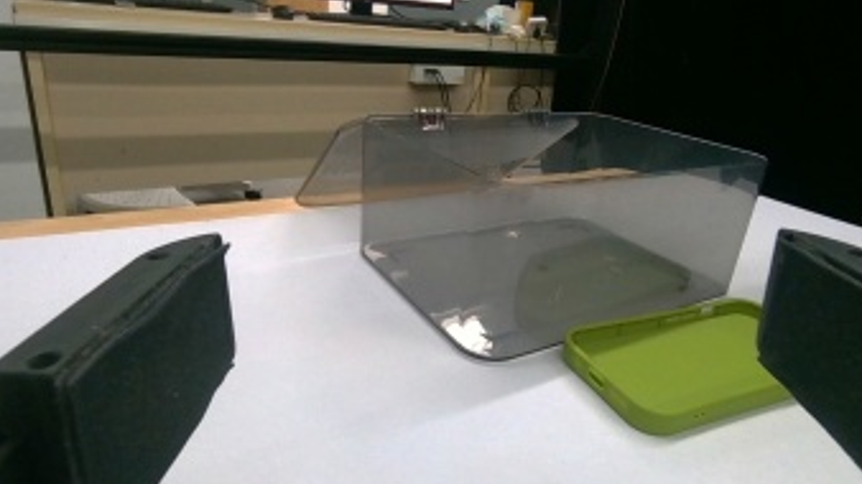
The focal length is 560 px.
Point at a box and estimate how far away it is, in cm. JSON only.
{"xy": [554, 222], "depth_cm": 27.3}
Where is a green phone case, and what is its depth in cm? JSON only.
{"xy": [672, 365], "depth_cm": 29.8}
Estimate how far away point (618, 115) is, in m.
1.497
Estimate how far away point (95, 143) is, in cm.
127.4
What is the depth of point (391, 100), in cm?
161.4
